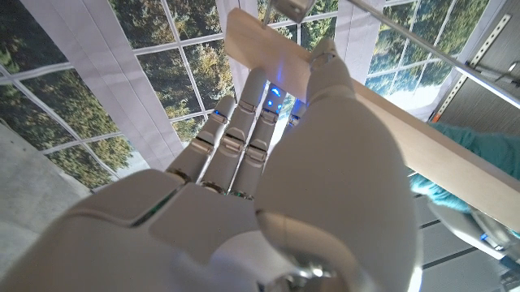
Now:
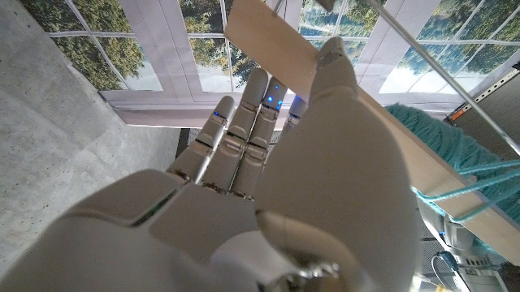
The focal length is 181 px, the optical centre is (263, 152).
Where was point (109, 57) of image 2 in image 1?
[99, 156]
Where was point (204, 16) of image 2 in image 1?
[182, 102]
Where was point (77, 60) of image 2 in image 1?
[69, 167]
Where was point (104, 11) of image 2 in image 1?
[93, 121]
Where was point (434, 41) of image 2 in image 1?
[383, 72]
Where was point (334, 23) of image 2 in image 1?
hidden
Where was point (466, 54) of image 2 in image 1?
[415, 74]
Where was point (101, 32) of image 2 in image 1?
[90, 138]
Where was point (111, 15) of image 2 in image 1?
[99, 122]
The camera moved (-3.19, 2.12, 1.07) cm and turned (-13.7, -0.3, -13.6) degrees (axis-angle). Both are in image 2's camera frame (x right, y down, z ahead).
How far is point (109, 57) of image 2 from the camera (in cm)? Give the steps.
Match in image 1: (99, 156)
Lens distortion: small, but non-square pixels can throw off triangulation
Depth by eye ≈ 58.1 cm
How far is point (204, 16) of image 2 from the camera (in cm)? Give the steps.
Match in image 1: (182, 102)
Lens distortion: small, but non-square pixels can throw off triangulation
Depth by eye ≈ 50.3 cm
